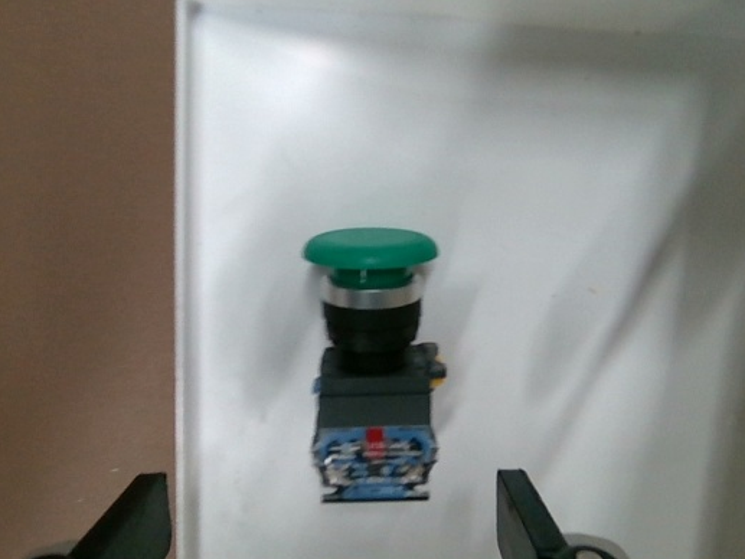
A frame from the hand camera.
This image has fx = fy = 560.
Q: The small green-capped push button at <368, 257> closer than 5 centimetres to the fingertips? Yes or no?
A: no
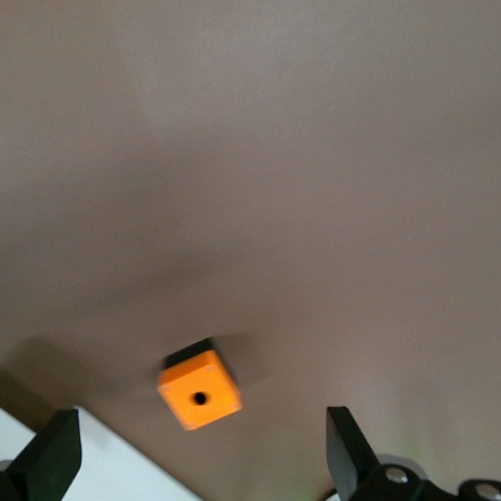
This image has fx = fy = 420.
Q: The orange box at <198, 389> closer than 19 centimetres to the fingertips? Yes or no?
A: no
